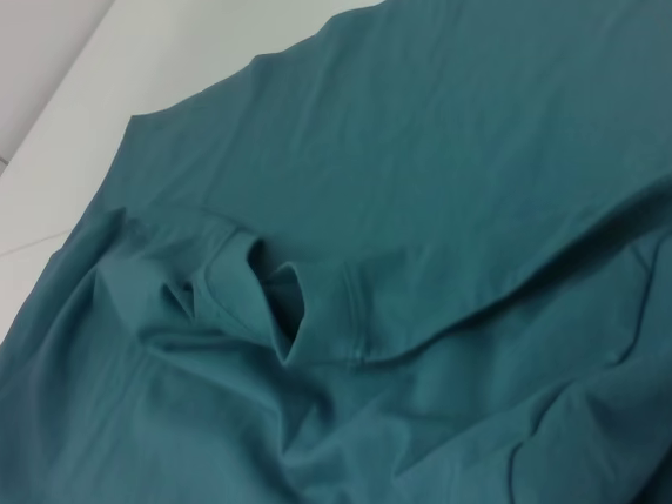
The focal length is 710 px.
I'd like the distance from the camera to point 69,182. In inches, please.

29.5

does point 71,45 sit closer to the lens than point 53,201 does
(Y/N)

N

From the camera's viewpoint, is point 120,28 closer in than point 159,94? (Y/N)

N

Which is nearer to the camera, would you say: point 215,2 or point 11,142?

point 215,2

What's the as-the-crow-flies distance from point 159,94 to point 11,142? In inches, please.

14.0

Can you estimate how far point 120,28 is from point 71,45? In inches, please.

3.6

